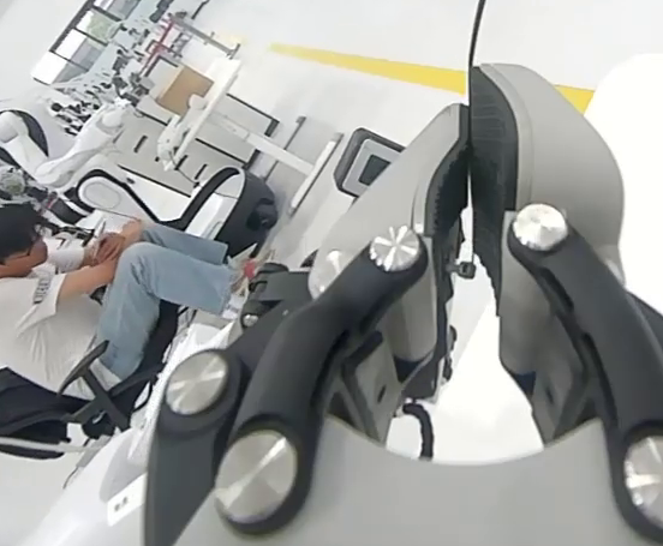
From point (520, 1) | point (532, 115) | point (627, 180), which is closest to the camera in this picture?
point (532, 115)

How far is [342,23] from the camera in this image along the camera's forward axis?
357.6 cm

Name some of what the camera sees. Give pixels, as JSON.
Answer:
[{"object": "black zip tie", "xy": [481, 10]}]

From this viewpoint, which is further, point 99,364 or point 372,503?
point 99,364

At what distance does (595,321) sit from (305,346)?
39mm

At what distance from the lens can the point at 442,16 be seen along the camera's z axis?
2.395m

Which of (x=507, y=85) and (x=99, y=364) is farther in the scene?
(x=99, y=364)

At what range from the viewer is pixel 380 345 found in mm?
87

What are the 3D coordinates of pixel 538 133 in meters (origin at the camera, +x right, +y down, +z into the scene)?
(0.037, -0.024, 0.090)

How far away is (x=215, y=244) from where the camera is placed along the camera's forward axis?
2.493 meters

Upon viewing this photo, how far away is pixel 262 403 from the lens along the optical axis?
0.076 m

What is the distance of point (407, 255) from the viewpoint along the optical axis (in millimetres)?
85

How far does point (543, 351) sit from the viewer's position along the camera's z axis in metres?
0.087

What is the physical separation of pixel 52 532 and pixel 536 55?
1.797m

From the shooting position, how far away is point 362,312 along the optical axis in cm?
8.2

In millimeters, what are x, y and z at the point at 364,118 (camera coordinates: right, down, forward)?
(156, -758, 2628)

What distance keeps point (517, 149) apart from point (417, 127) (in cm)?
217.7
